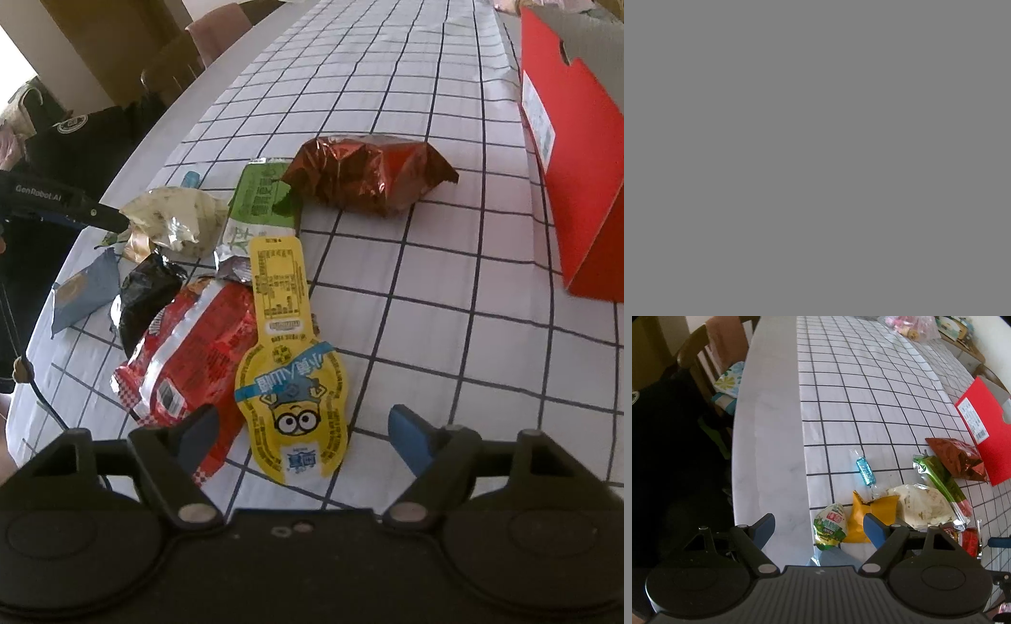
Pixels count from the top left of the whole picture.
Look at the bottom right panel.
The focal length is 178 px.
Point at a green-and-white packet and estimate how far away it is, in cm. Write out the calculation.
Pixel: (831, 527)
Edges: (813, 529), (847, 525)
Span in pixels = √((847 − 813)² + (529 − 525)²) = 34 px
Actual span ≈ 3.3 cm
Depth = focal length × actual span ÷ span in pixels = 178 × 3.3 ÷ 34 = 17.3 cm
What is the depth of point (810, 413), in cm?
23.4
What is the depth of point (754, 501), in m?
0.182
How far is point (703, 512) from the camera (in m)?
0.346
